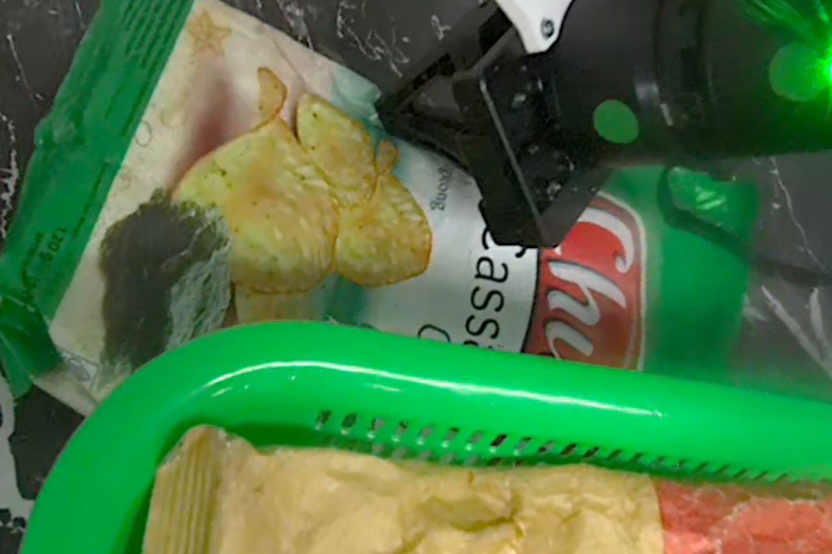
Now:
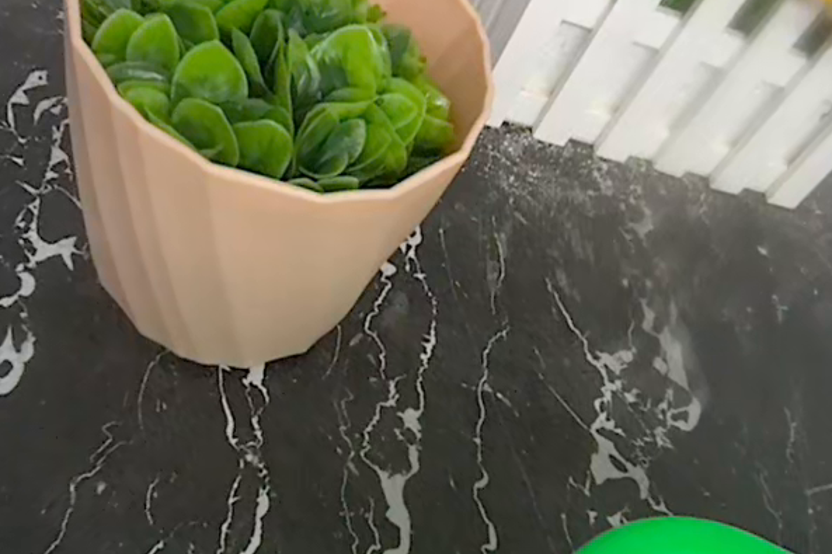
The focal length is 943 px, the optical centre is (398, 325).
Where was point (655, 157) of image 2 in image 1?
out of view
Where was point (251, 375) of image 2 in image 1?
out of view
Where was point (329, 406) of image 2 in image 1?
out of view
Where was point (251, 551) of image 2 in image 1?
out of view
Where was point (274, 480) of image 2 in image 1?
out of view
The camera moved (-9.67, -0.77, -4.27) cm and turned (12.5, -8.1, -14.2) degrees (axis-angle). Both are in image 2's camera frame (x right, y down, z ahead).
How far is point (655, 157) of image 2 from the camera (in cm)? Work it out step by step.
Match in image 1: out of view, so can't triangulate
Estimated depth ~ 50.3 cm
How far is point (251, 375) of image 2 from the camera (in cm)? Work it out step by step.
Match in image 1: out of view, so can't triangulate
Estimated depth ~ 36.8 cm
